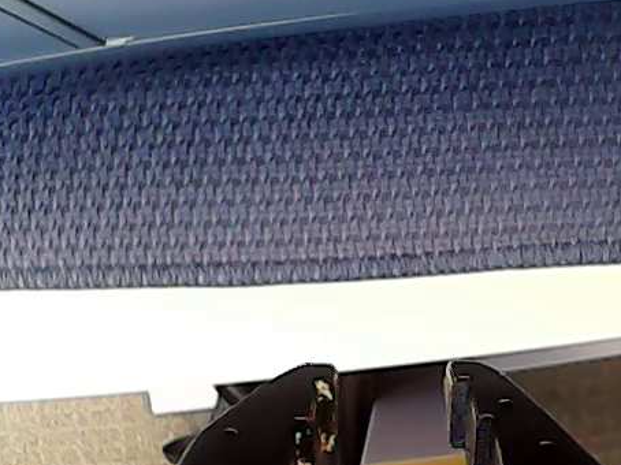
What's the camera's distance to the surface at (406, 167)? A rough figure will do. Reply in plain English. From the look of it, the surface at (406, 167) is 26 centimetres from the camera.
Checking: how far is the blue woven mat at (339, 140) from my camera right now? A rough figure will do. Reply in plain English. The depth of the blue woven mat at (339, 140) is 26 centimetres.
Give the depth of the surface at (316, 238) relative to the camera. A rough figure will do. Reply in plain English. The surface at (316, 238) is at a depth of 26 centimetres.
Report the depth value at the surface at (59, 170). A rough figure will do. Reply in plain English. Measured from the camera, the surface at (59, 170) is 26 centimetres away.
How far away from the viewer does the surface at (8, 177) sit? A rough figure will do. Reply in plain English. The surface at (8, 177) has a depth from the camera of 27 centimetres.
